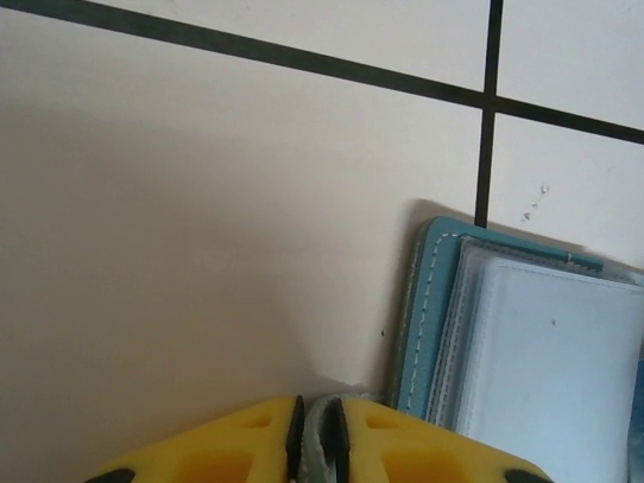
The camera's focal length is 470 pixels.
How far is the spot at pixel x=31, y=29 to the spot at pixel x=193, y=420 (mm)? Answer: 71
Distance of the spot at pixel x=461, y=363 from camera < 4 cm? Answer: no
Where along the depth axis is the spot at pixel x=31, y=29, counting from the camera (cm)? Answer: 7.3
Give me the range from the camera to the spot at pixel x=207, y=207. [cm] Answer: 8.5
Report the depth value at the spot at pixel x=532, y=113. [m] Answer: 0.117
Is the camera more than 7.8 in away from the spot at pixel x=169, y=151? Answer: no
